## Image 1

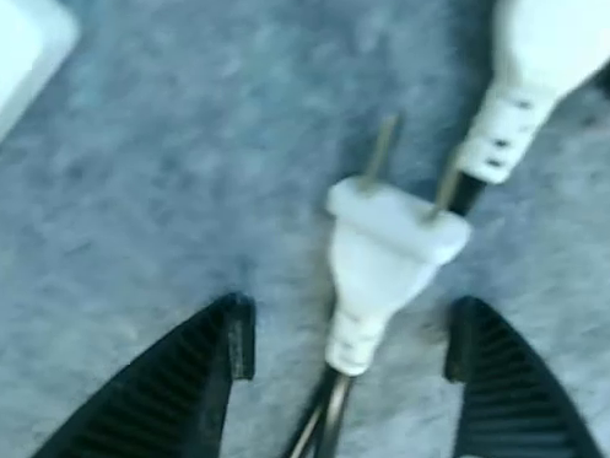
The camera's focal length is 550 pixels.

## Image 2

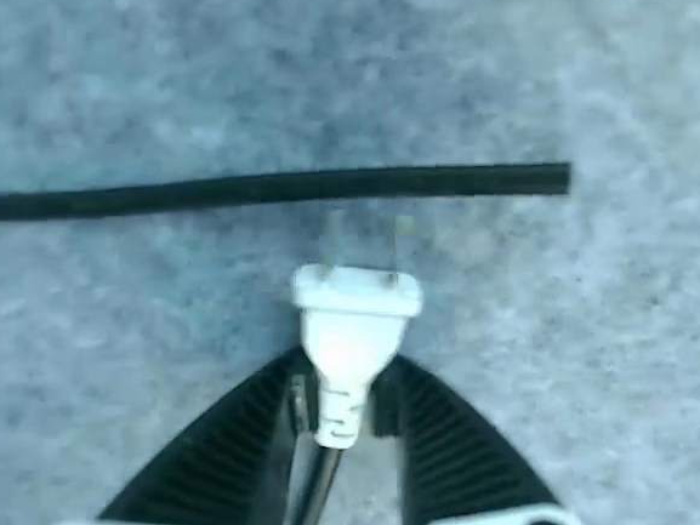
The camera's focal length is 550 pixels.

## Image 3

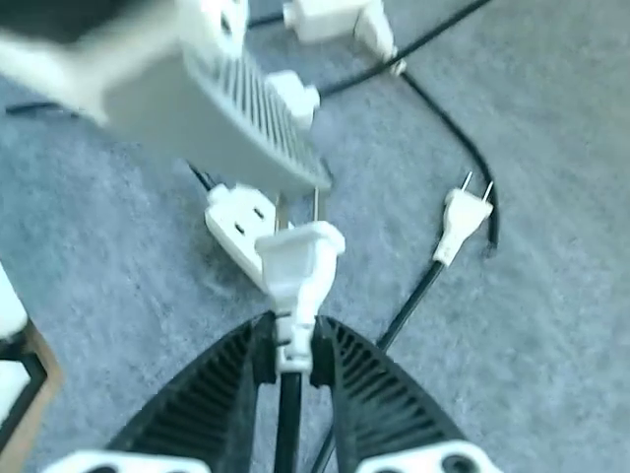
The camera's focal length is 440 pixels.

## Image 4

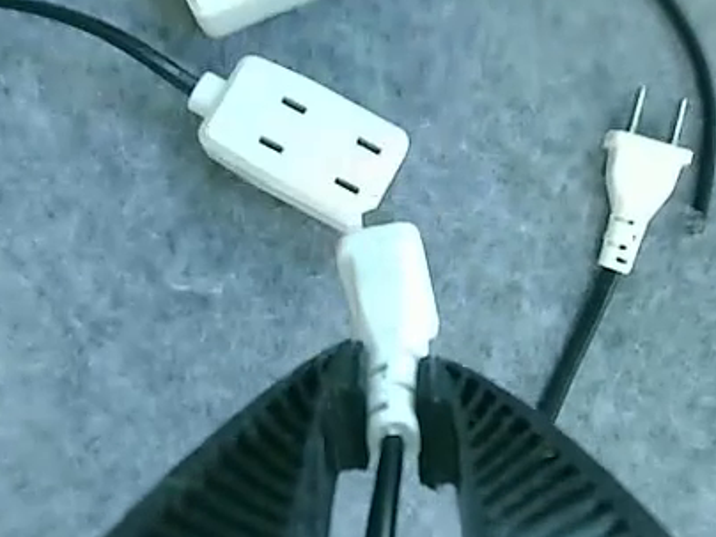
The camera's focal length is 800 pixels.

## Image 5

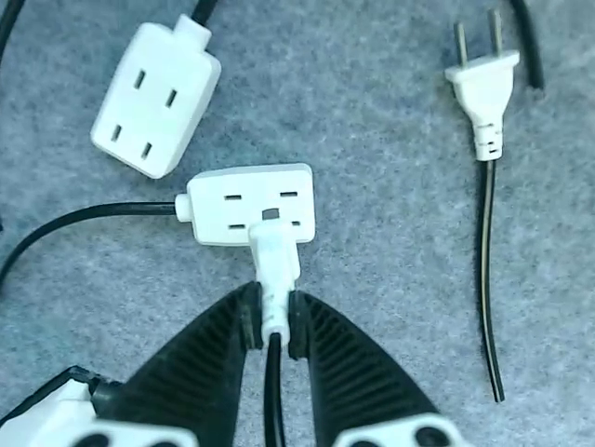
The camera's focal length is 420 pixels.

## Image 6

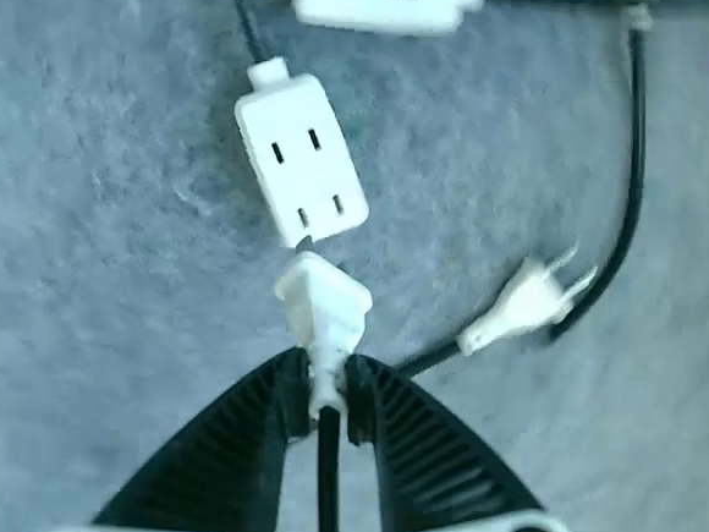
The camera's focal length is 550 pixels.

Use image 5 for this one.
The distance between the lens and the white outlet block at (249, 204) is 16 cm.
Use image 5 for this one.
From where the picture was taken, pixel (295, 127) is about 17 cm away.
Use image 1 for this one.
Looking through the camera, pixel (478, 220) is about 11 cm away.
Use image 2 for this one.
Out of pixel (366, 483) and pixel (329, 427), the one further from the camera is pixel (366, 483).
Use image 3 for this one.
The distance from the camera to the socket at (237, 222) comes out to 21 cm.
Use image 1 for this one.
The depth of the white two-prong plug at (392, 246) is 10 cm.
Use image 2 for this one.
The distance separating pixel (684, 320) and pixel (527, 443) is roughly 5 cm.
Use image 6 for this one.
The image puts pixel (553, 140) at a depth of 20 cm.
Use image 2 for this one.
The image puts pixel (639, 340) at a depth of 13 cm.
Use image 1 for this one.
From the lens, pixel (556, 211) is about 11 cm away.
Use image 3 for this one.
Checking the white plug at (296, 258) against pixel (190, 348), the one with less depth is the white plug at (296, 258).
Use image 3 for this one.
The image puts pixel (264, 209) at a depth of 21 cm.
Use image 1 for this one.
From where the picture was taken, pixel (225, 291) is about 11 cm away.
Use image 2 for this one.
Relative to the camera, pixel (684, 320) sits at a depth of 13 cm.
